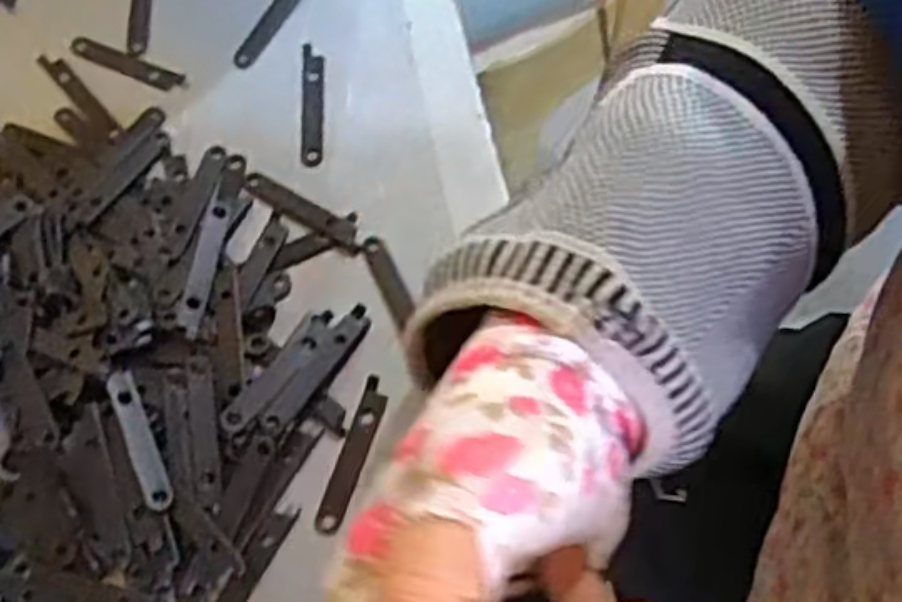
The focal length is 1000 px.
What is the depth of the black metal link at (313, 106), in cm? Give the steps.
Edges: (311, 46), (310, 168)
Physical span: about 4.7 cm
Span in the image = sqrt((311 - 310)^2 + (168 - 46)^2) = 122 px
Distance from the camera = focal length * physical span / span in the image = 1000 * 4.7 / 122 = 38.5 cm
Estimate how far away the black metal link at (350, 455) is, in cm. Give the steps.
Edges: (377, 376), (318, 534)
Physical span: about 5.5 cm
Span in the image = sqrt((377 - 318)^2 + (534 - 376)^2) = 169 px
Distance from the camera = focal length * physical span / span in the image = 1000 * 5.5 / 169 = 32.5 cm
